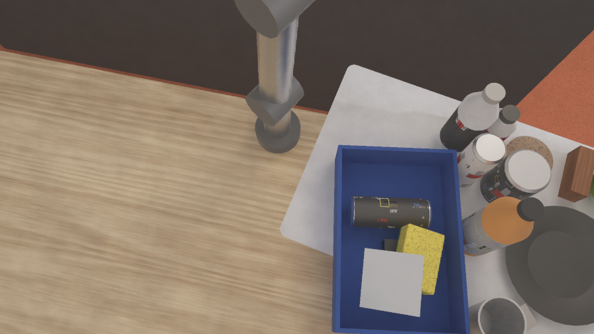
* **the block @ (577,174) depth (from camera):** 78cm
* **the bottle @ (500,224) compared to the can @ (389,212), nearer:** the bottle
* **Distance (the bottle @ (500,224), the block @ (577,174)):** 27cm
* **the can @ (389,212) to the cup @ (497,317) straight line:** 24cm
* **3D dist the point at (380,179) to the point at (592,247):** 38cm
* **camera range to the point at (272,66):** 57cm
